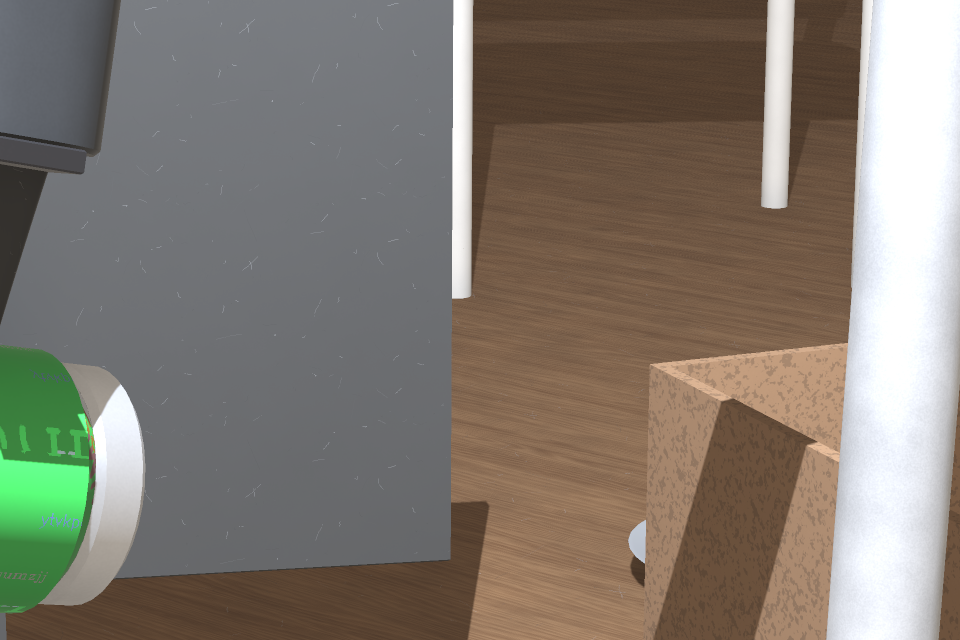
**Which of the spot at pixel [557, 631] or the spot at pixel [469, 491] is the shorter distance from the camera?**
the spot at pixel [557, 631]

**Compute the depth of the spot at pixel [469, 346] in camera coordinates.**
2.22 m

**Compute the norm of the vector from the spot at pixel [469, 491] to the spot at pixel [529, 312].**
0.53 m

**Seen from the camera, which is farther off, the spot at pixel [220, 579] or the spot at pixel [269, 356]?**
the spot at pixel [220, 579]

**Distance of the spot at pixel [529, 312] from the lens?**
2.33 m

**Depth reading at the spot at pixel [189, 205]?**
1.29 m

**If I drew a straight line from the spot at pixel [557, 631] to the spot at pixel [220, 579], how long would it be?**
0.22 m

